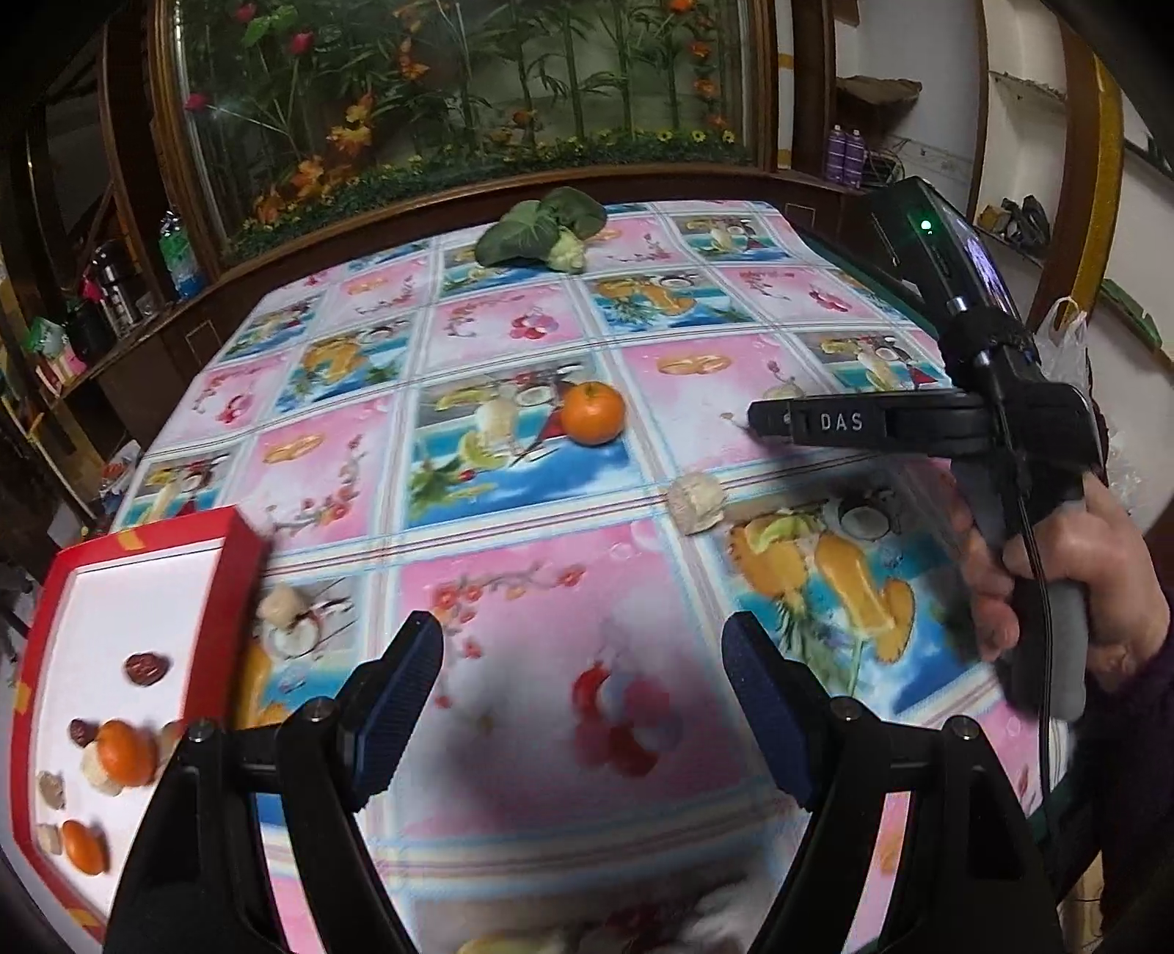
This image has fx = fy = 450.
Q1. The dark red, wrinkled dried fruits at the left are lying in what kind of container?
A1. Tray

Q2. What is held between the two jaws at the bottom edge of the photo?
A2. Nothing

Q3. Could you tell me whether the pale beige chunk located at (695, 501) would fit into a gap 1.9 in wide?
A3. Yes

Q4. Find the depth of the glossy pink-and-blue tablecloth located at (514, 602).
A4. 7.4 in

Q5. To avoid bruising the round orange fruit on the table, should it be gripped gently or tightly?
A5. Gently

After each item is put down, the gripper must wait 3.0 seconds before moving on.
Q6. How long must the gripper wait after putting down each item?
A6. 3.0 seconds

